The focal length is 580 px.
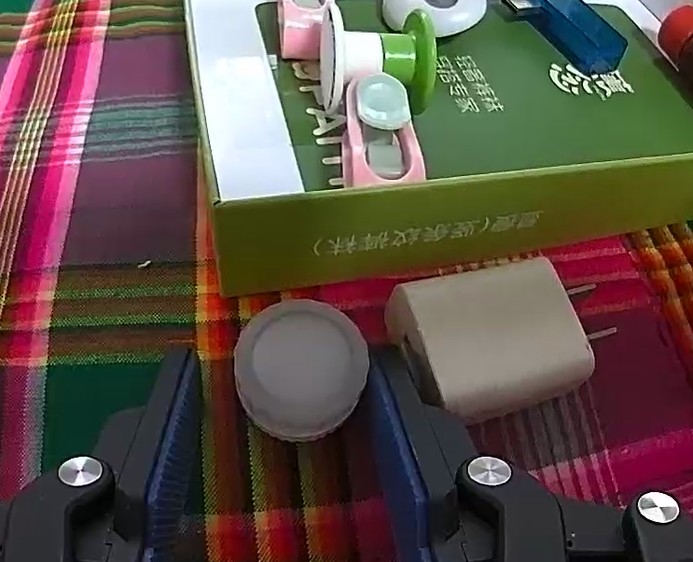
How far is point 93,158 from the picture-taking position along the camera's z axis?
15.7 centimetres

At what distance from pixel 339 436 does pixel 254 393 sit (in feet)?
0.08

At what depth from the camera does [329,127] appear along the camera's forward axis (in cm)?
17.1

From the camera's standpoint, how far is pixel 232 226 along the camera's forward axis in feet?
0.37

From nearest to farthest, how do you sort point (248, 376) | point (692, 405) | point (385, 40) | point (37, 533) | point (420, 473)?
point (37, 533)
point (420, 473)
point (248, 376)
point (692, 405)
point (385, 40)

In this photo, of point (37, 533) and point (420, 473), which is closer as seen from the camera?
point (37, 533)

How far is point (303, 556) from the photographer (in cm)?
10.9

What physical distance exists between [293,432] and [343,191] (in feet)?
0.16

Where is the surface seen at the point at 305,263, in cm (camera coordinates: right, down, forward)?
(-0.9, -0.4, 13.0)

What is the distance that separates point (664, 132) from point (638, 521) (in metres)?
0.17

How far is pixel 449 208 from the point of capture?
126 millimetres

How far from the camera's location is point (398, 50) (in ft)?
0.52

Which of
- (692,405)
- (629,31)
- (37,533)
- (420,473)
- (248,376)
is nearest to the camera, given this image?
(37,533)

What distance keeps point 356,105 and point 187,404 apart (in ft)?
0.29

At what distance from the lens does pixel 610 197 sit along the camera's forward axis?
14.1 cm

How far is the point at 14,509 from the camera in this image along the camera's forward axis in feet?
0.22

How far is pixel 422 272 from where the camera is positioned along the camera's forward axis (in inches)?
5.80

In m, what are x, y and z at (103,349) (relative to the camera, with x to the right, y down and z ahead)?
(-0.057, 0.017, 0.127)

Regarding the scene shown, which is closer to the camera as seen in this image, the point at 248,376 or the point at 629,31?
the point at 248,376

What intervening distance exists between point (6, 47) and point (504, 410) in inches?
8.45

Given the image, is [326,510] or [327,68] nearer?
[326,510]

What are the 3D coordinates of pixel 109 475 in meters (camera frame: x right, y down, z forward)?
(-0.034, 0.030, 0.077)

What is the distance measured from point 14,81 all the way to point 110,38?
0.04 meters
